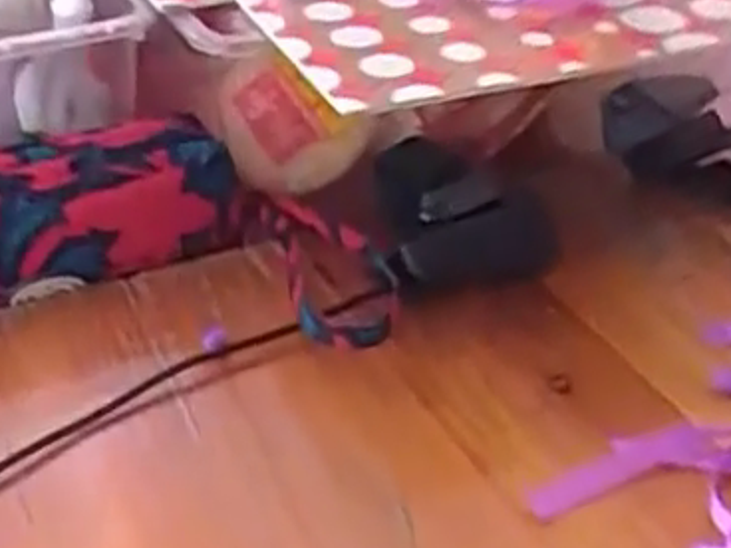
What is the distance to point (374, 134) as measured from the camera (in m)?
0.552

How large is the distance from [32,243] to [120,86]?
6.05 inches

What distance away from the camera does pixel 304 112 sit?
1.838 ft

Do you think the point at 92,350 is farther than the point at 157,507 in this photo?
Yes

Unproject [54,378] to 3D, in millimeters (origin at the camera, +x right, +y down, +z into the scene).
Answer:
(-122, 41, 472)

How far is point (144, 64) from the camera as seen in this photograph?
2.097 ft

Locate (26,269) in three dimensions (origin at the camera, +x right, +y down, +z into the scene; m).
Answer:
(-0.138, -0.002, 0.486)

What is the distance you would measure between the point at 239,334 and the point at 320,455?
0.072m

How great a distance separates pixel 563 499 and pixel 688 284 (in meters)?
0.165

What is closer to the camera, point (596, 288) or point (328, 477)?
point (328, 477)

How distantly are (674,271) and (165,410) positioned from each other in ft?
0.763

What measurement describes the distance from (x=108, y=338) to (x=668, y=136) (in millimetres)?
269

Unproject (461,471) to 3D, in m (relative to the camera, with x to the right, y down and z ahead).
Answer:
(0.033, 0.069, 0.427)

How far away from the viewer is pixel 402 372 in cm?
46.1

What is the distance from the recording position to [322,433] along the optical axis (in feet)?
1.433

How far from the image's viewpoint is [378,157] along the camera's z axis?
22.22 inches

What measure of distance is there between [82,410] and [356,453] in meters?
0.106

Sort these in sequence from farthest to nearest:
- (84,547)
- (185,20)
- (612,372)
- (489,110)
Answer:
(489,110) > (185,20) > (612,372) > (84,547)

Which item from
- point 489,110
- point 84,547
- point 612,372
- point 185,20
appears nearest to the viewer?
point 84,547

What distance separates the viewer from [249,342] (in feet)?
1.547

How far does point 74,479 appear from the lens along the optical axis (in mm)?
425

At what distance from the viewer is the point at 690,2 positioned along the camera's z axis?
1.690 feet
